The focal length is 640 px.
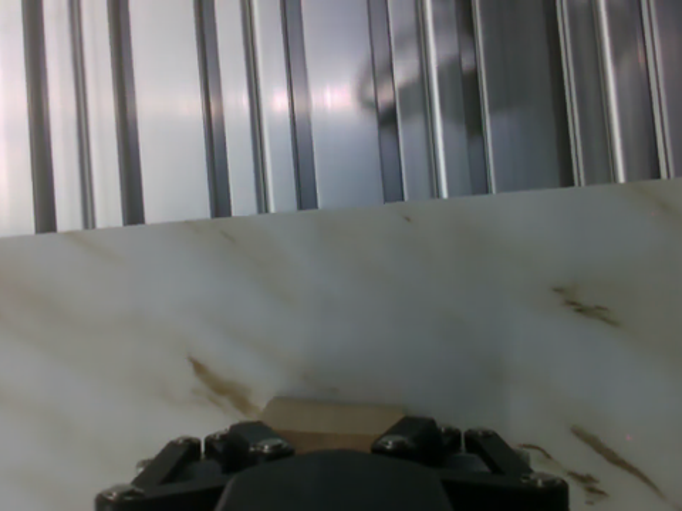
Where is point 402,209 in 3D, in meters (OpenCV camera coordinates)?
(0.028, -0.021, 0.289)

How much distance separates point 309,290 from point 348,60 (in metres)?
0.108

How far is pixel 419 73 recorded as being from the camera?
0.965ft

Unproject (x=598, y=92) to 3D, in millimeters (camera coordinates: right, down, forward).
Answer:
(117, -74, 292)

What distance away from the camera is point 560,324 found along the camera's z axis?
28.4 cm

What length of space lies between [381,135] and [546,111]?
0.076 m

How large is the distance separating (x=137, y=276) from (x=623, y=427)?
0.225 metres

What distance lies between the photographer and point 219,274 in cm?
28.9

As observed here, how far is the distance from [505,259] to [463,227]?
0.023 m

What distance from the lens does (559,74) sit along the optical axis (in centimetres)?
29.3

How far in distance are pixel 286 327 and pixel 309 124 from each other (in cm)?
9.3

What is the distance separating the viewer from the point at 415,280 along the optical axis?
28.7 cm

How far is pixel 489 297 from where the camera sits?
285mm

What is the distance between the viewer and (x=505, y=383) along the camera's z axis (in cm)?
28.3

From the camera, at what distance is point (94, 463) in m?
0.285

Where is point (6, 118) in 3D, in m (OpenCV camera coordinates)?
(-0.154, -0.063, 0.297)

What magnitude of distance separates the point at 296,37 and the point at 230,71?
34 mm

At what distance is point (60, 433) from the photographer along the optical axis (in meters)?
0.286
